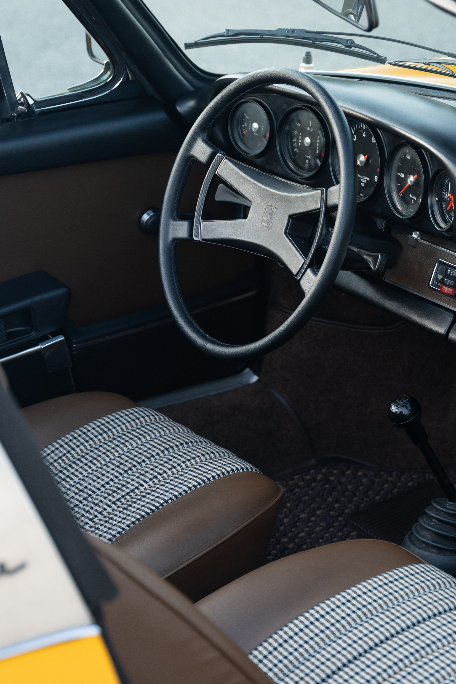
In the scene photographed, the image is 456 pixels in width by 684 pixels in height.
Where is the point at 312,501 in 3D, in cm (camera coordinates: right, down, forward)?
(23, 43, 296)

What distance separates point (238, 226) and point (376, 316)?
0.60 meters

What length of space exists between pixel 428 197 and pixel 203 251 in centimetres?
74

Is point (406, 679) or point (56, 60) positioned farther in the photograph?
point (56, 60)

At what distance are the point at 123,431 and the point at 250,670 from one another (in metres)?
1.24

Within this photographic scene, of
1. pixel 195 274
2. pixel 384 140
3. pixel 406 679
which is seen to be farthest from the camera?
pixel 195 274

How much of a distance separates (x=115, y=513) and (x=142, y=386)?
844mm

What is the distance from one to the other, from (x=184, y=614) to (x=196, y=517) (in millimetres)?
1015

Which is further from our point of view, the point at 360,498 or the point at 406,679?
the point at 360,498

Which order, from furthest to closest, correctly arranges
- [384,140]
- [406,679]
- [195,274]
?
[195,274], [384,140], [406,679]

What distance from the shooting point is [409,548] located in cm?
258

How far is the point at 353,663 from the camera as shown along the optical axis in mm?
1629

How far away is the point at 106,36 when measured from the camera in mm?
2809

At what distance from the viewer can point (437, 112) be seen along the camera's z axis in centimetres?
247

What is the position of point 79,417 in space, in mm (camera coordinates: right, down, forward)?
(-318, 162, 2378)

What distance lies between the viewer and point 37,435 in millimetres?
2298

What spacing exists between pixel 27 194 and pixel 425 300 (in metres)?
0.96

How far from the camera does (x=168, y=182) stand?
268cm

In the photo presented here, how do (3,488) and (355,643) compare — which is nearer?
(3,488)

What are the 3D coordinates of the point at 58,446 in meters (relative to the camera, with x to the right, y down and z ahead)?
(-0.35, 0.22, 2.29)

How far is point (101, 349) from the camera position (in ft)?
9.30

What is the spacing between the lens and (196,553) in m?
2.05

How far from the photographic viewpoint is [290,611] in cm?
175
